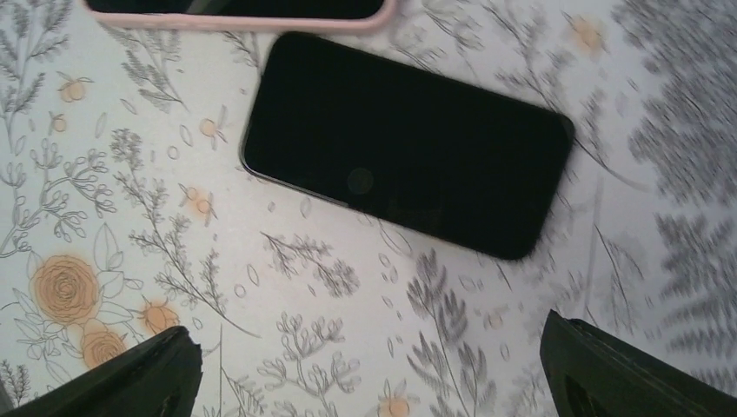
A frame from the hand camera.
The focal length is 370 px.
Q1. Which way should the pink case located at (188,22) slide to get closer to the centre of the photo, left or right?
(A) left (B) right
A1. (B)

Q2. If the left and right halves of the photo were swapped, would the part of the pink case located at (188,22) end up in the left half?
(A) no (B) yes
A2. (A)

